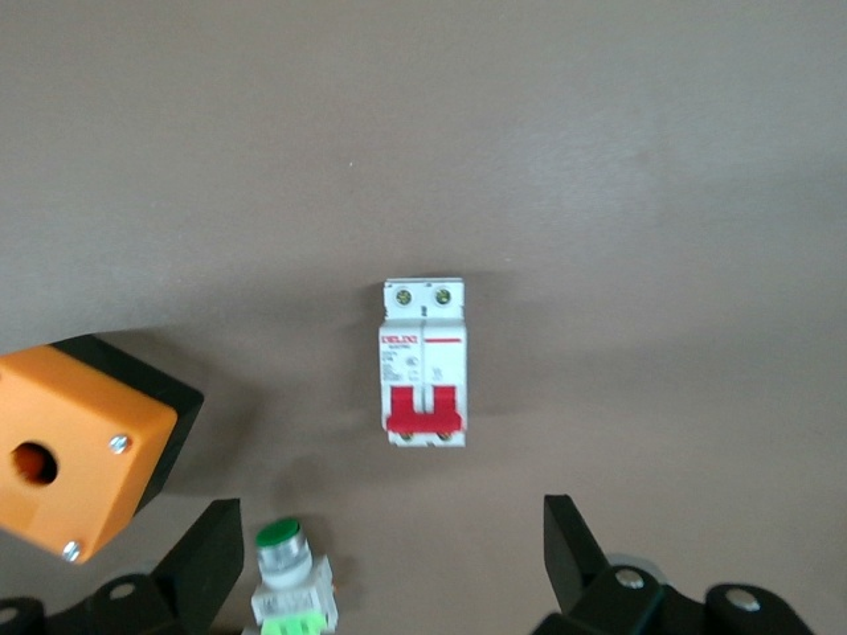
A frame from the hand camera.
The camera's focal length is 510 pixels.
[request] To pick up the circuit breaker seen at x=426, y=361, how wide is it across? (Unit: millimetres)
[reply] 36 mm wide.
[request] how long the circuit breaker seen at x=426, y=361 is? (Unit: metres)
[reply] Estimated 0.079 m.
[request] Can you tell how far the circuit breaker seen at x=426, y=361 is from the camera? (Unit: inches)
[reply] That's 8.4 in.
